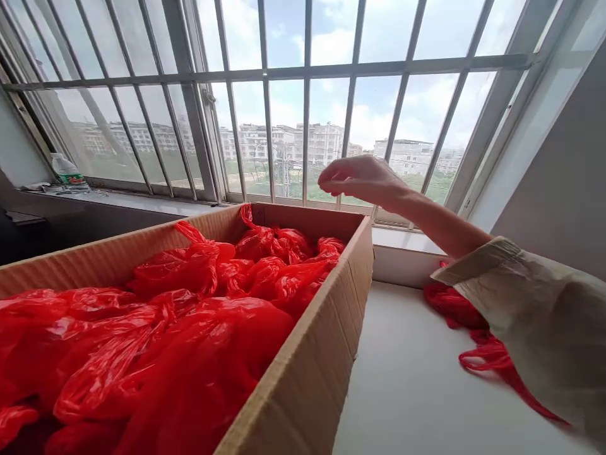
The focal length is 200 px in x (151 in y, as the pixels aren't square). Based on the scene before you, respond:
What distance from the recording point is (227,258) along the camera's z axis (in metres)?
0.36

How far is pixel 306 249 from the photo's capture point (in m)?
0.46

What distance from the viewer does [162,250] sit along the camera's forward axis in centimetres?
39.2

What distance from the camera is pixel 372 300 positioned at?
58.2 centimetres

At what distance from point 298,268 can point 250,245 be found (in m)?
0.18

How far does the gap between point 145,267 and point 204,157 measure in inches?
27.10

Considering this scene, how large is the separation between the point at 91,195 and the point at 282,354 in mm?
1349

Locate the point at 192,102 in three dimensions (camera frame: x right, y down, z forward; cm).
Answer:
(-37.5, -57.6, 76.1)

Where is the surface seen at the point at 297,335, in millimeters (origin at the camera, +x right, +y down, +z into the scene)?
(-3, 101, 143)

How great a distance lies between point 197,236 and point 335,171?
10.90 inches

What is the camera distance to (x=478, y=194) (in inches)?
19.03

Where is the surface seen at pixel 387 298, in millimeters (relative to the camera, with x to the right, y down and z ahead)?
(258, 289, 577)

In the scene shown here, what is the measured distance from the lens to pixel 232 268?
1.117ft

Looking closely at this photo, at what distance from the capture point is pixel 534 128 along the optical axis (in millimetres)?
368

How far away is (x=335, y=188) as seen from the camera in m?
0.23

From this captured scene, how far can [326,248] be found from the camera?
396 mm
